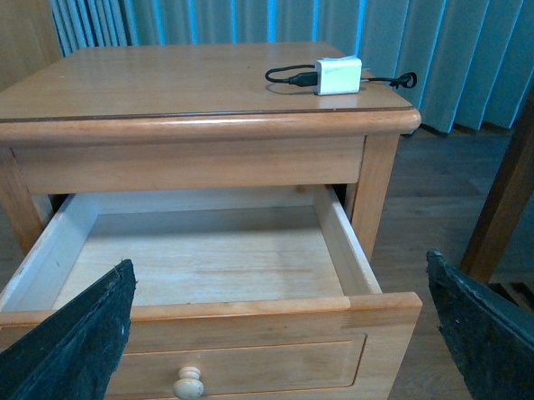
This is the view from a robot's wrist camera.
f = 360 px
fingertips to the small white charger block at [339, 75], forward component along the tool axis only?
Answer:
Estimated 337 millimeters.
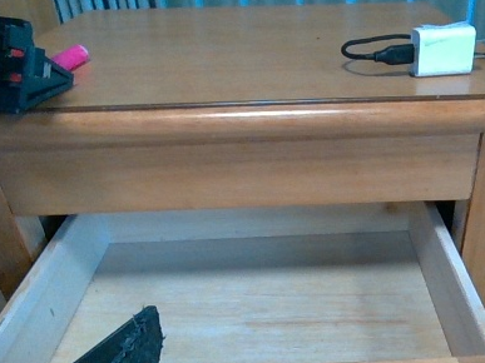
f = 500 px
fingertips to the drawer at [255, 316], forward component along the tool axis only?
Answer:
Estimated 270 millimeters.
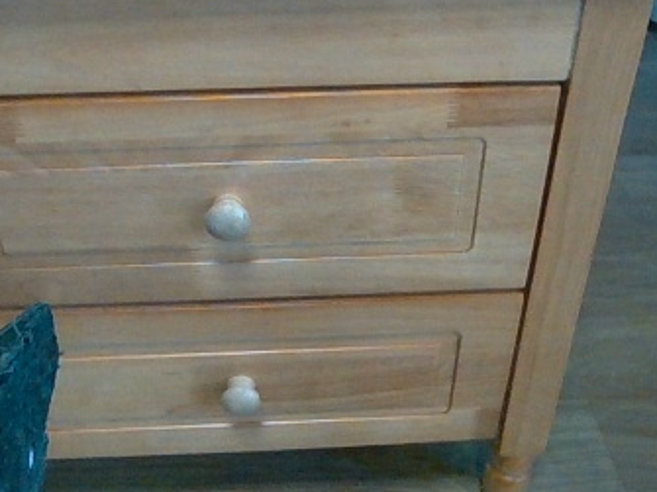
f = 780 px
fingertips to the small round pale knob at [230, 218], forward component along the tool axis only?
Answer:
Estimated 289 millimeters.
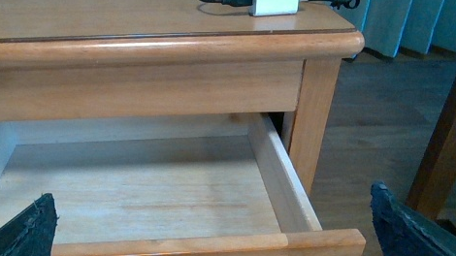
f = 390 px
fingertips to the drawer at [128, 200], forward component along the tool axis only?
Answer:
Estimated 271 millimeters.
